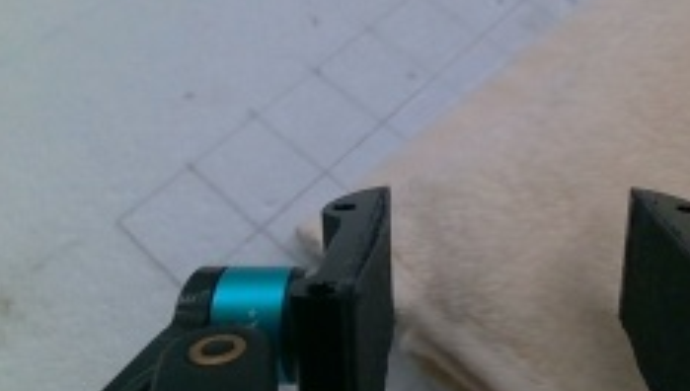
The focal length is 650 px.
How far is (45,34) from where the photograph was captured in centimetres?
17.7

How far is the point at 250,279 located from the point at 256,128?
78mm

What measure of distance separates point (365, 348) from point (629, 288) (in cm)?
4.8

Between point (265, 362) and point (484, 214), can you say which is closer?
point (265, 362)

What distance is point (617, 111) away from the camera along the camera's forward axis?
0.155m

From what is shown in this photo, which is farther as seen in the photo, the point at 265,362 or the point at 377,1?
the point at 377,1

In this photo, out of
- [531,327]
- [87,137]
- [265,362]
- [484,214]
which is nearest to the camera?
[265,362]

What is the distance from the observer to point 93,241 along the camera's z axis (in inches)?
5.71

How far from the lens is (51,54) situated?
0.173 metres

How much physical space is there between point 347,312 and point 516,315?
0.161 feet

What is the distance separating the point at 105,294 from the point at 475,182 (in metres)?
0.080

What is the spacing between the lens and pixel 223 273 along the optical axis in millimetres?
87

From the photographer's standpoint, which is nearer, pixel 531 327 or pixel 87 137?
pixel 531 327

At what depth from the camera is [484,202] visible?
0.136m

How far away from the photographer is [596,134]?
0.150 m

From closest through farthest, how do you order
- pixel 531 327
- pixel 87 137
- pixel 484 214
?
pixel 531 327, pixel 484 214, pixel 87 137

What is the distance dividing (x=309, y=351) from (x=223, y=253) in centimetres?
7.0

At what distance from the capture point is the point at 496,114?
0.156 metres

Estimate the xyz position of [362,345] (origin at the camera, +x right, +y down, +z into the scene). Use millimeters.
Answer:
(2, 18, 78)

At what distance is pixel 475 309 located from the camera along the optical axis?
112 mm

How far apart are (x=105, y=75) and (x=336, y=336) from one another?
120mm

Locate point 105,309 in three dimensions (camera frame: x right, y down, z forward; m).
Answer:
(-0.047, 0.023, 0.137)

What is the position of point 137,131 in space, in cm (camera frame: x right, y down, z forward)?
(-4.7, -1.5, 16.0)
